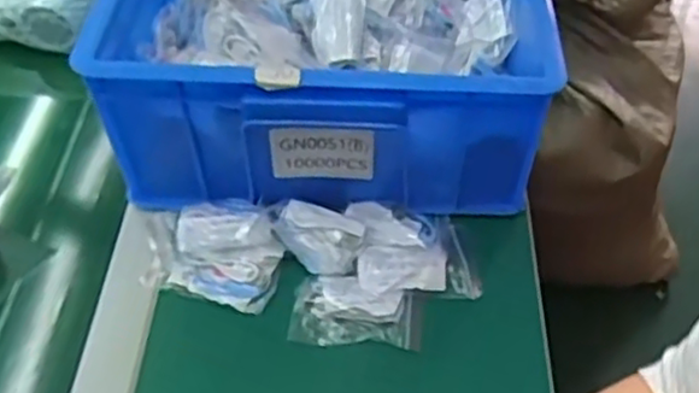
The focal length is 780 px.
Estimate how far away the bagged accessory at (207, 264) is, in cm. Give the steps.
Edges: (151, 250), (285, 250)
Real span ≈ 10.6 cm
Span in pixels = 285 − 151 = 134 px
Depth = focal length × real span / span in pixels = 780 × 10.6 / 134 = 61.7 cm
